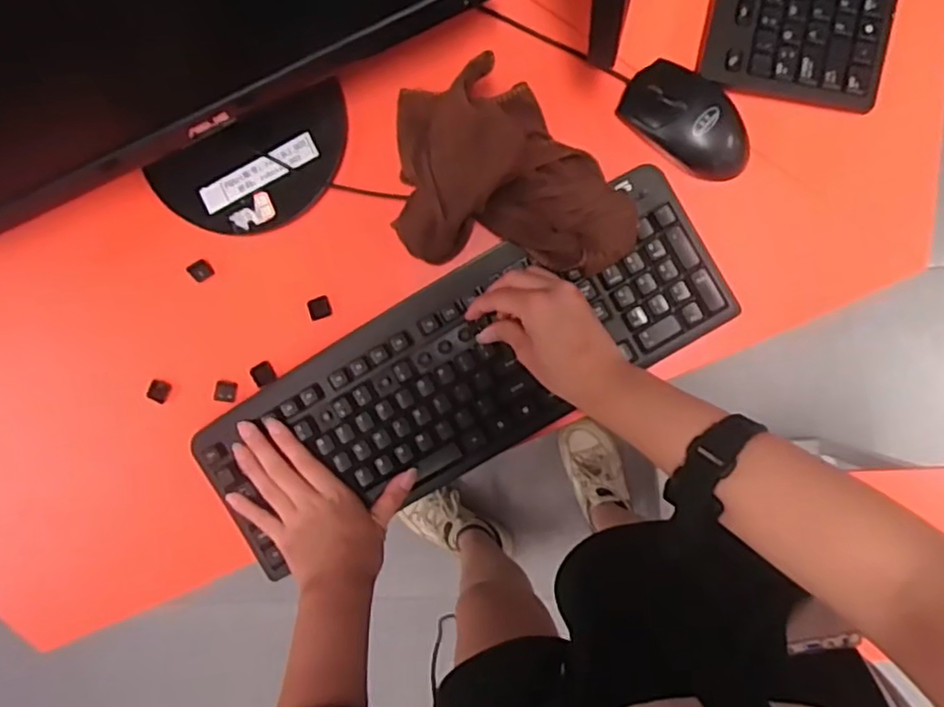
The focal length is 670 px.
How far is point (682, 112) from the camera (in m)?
0.498
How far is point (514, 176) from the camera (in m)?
0.462
